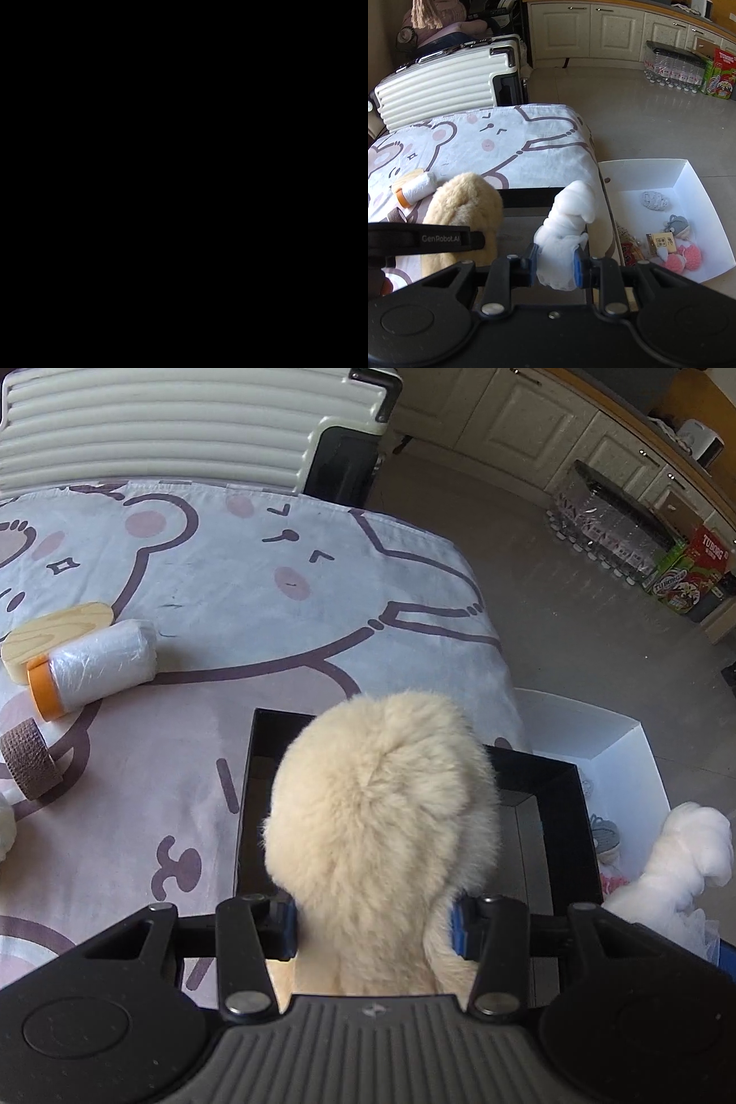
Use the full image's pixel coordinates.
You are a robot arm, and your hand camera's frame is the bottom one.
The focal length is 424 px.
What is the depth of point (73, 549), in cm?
28.1
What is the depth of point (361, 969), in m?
0.11
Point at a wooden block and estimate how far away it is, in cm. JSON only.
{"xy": [57, 640], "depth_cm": 22.0}
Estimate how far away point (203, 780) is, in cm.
23.9
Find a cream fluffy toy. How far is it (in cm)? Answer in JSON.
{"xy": [382, 821], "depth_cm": 11.2}
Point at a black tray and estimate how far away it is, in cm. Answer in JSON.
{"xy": [256, 798], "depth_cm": 18.7}
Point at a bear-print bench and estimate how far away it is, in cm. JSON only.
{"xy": [260, 595], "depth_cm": 31.8}
